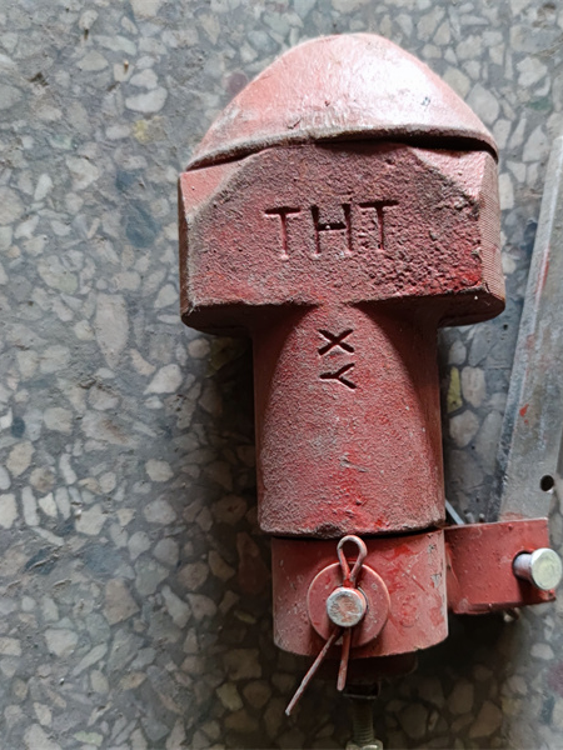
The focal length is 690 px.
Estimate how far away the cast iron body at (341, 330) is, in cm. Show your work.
Edge pixels: (316, 36), (403, 669)
Physical size ≈ 23.0 cm
Size in the image = √((403 - 316)² + (669 - 36)²) = 639 px
Depth = focal length × physical size / size in the image = 690 × 23.0 / 639 = 24.8 cm
